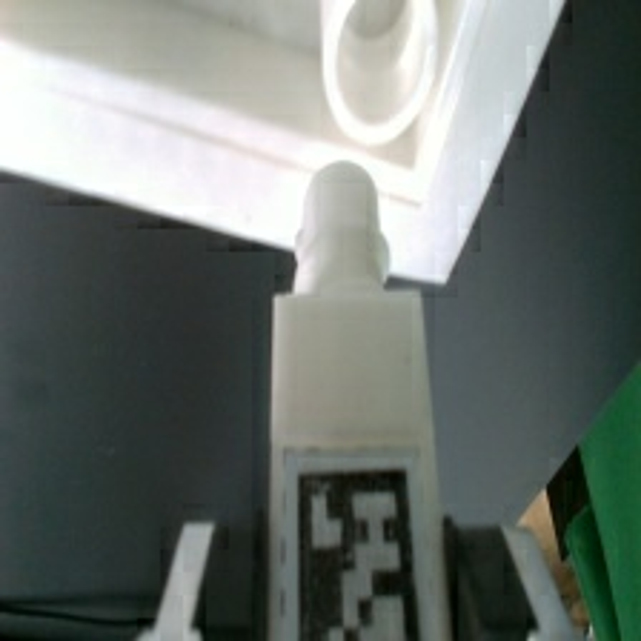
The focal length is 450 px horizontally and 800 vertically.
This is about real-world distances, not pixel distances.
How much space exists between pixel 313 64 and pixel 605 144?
0.121 metres

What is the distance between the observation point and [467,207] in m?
0.157

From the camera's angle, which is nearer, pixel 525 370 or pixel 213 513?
pixel 525 370

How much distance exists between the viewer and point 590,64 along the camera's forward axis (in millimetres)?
167

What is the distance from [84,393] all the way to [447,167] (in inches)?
7.79

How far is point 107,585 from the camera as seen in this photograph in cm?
34.8

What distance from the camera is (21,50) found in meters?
0.126

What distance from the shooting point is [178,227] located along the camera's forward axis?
193mm

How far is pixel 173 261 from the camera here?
0.659 feet

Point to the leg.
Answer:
(350,373)

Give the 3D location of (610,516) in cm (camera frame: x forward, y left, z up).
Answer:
(40.9, -25.8, -10.2)

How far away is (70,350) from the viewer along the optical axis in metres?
0.225

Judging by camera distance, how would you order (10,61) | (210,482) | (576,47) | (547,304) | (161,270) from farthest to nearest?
(210,482) > (547,304) > (161,270) > (576,47) > (10,61)

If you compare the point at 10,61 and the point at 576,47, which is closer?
the point at 10,61

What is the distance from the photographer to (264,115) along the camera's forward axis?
0.458 feet

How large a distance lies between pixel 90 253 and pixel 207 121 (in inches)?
3.57

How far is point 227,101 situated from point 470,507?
0.820 ft

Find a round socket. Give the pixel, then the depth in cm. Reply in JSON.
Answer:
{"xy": [382, 64], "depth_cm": 14.3}

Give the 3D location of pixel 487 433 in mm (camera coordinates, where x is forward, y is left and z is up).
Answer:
(276, -99, -40)
